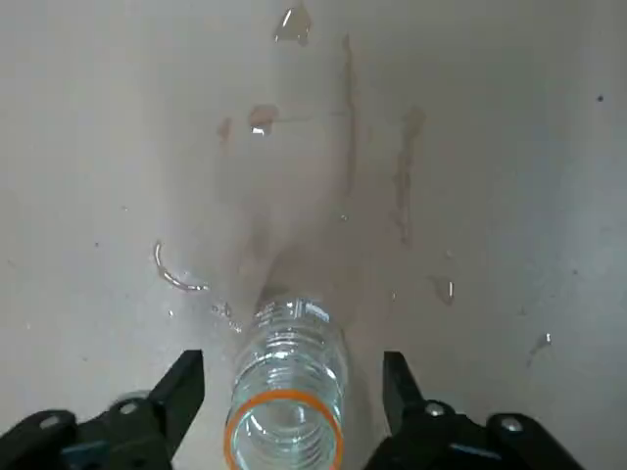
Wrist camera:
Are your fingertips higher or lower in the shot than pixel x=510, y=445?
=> Higher.
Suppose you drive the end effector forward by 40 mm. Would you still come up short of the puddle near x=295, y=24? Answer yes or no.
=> Yes.
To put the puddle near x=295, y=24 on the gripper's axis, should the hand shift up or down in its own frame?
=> Up.
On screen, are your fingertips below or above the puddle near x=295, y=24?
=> Below.
